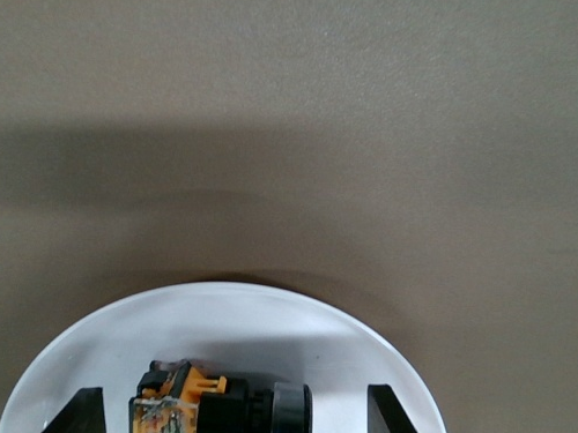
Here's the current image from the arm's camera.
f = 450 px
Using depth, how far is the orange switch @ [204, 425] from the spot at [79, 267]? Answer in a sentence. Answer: Measured point to point, the orange switch @ [204, 425] and the spot at [79, 267] are 7.7 centimetres apart.
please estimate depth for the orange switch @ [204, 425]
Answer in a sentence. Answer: The orange switch @ [204, 425] lies at roughly 15.5 centimetres from the camera.
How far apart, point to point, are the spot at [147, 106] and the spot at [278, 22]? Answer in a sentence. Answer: Going straight from the spot at [147, 106] to the spot at [278, 22] covers 5.5 centimetres.
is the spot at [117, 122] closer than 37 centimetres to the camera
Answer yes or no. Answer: yes
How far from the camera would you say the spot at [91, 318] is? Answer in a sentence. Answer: The depth of the spot at [91, 318] is 15.9 centimetres.
